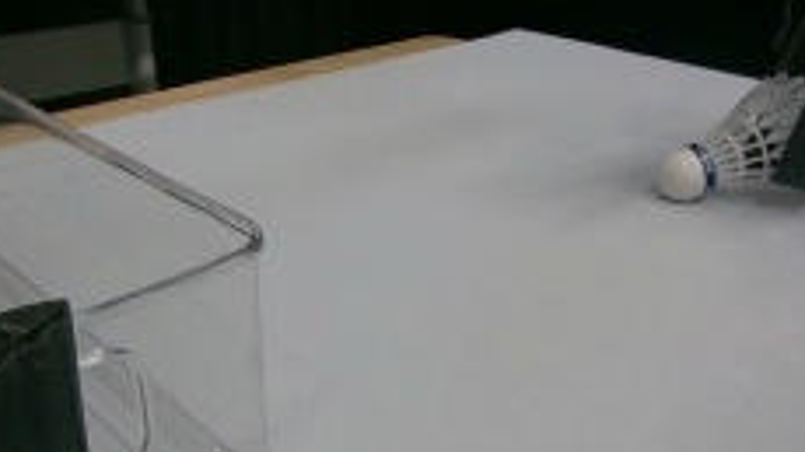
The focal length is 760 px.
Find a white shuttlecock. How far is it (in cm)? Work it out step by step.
Pixel: (736, 155)
Edges: (723, 123), (767, 177)
Size in pixels = √((767 − 723)² + (177 − 123)²) = 70 px
Physical size ≈ 3.5 cm
Depth = focal length × physical size / size in pixels = 760 × 3.5 / 70 = 38.0 cm
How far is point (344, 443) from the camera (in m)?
0.22
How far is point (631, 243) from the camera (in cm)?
34.5
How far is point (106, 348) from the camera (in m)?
0.14
